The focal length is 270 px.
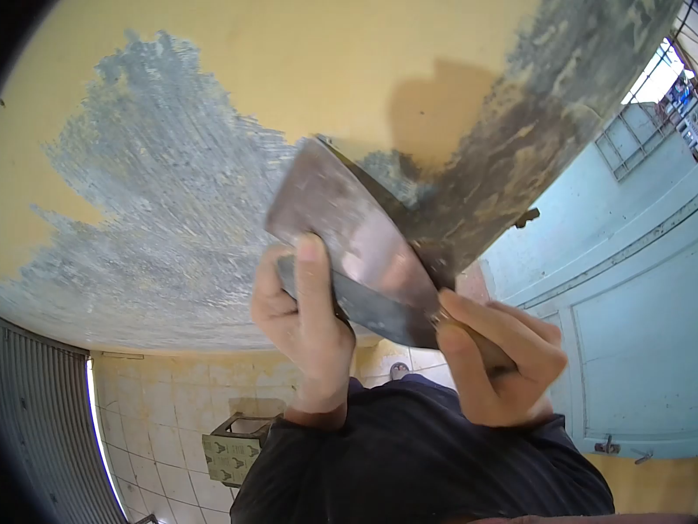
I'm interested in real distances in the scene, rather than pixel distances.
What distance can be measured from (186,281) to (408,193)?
26.7cm

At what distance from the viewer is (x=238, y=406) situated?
4.303 ft

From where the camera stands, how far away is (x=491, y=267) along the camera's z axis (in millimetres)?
1735

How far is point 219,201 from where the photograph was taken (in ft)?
0.534

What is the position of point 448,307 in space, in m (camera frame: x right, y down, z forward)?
(0.058, 0.027, 0.148)

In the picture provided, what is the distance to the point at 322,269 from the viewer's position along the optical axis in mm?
161

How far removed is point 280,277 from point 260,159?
8.0 centimetres

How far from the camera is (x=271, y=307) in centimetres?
18.0

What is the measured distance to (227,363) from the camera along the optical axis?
4.513 ft

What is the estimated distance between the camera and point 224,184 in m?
0.149

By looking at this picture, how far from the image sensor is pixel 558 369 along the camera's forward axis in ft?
0.396

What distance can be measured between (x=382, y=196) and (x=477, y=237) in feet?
0.472

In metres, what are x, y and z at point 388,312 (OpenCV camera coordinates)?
(0.027, 0.035, 0.182)

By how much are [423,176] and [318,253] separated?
8.4 centimetres

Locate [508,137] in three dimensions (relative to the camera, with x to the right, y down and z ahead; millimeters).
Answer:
(96, -77, 131)

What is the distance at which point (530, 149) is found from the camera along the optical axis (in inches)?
5.49
